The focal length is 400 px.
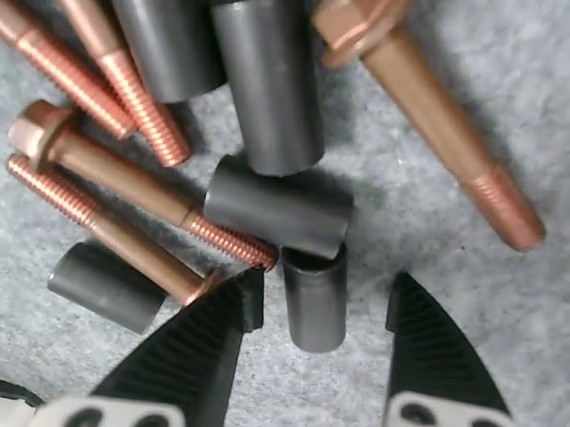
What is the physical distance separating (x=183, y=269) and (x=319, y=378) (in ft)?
0.226

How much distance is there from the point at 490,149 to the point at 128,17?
0.262ft

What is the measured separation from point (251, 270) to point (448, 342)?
5.5 centimetres

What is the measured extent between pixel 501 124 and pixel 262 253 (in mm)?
70

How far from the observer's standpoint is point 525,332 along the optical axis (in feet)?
0.398

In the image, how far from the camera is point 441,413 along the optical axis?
72mm

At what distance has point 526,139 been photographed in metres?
0.088

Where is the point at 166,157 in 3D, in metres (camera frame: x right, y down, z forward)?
(-0.031, -0.014, 0.100)

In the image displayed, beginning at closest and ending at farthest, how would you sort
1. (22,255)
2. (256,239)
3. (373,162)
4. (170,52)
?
(170,52), (373,162), (256,239), (22,255)

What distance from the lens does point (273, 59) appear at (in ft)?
0.237

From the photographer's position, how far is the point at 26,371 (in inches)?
7.55

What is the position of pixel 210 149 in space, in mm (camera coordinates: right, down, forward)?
(-22, -17, 105)

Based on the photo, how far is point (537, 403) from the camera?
139 mm

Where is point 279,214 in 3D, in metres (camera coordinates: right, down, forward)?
(-0.003, 0.000, 0.095)

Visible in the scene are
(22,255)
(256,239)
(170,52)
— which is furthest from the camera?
(22,255)

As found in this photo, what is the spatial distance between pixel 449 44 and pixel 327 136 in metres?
0.032

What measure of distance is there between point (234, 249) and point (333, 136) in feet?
0.150

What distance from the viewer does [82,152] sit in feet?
0.346

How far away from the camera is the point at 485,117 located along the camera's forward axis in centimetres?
8.7

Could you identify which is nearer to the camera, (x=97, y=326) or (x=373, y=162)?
(x=373, y=162)

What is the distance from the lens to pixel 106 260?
5.19 inches

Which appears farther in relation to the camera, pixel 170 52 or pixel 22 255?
pixel 22 255

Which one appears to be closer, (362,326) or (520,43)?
(520,43)
